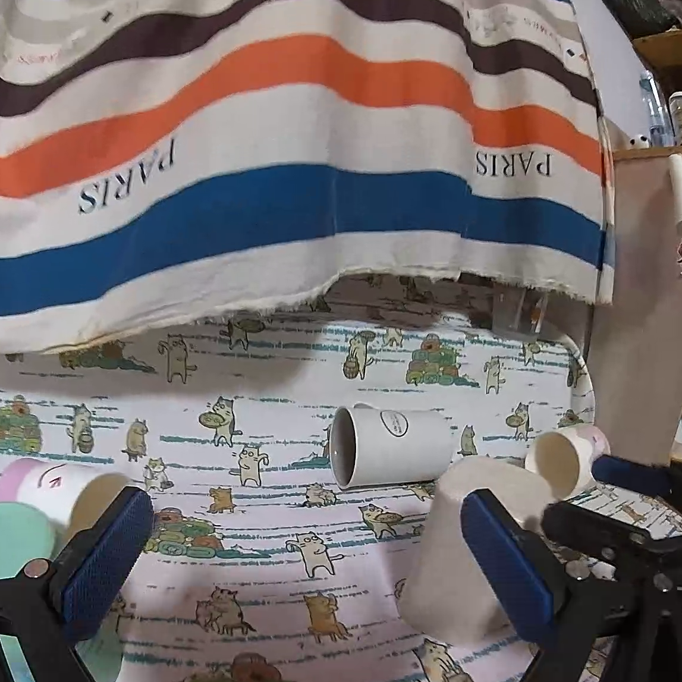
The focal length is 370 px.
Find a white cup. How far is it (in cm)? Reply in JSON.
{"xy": [377, 447], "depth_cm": 32.3}
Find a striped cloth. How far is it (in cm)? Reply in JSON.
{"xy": [56, 167], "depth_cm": 26.1}
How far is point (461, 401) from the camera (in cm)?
43.4
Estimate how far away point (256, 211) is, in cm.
24.7
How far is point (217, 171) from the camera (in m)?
0.24
